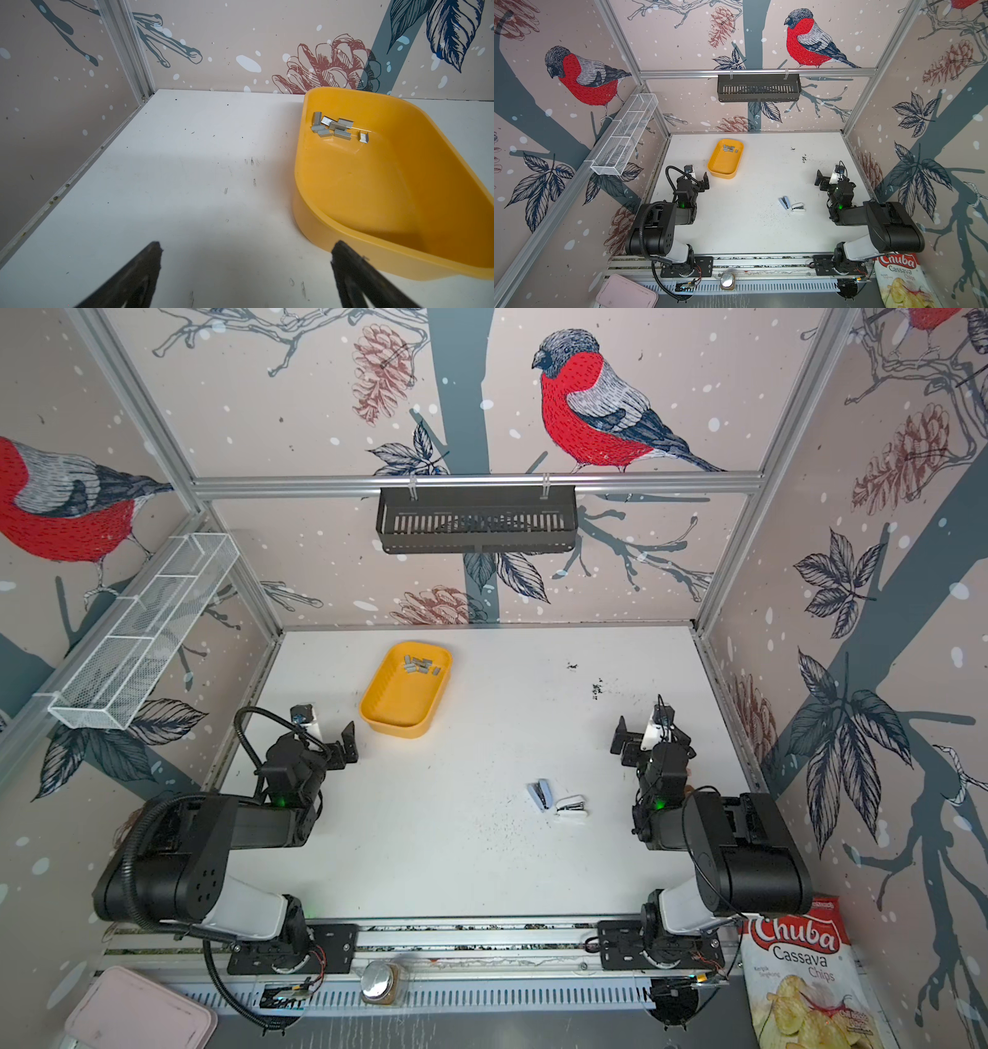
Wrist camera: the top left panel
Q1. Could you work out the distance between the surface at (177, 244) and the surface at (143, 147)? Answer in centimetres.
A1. About 17.0 cm.

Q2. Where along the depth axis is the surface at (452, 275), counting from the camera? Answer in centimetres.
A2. About 12.6 cm.

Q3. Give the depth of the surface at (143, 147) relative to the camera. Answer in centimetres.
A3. About 28.4 cm.

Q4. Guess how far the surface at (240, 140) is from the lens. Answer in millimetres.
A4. About 297 mm.

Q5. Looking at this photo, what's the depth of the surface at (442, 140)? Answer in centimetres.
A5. About 20.0 cm.

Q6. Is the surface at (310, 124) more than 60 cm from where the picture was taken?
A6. No.

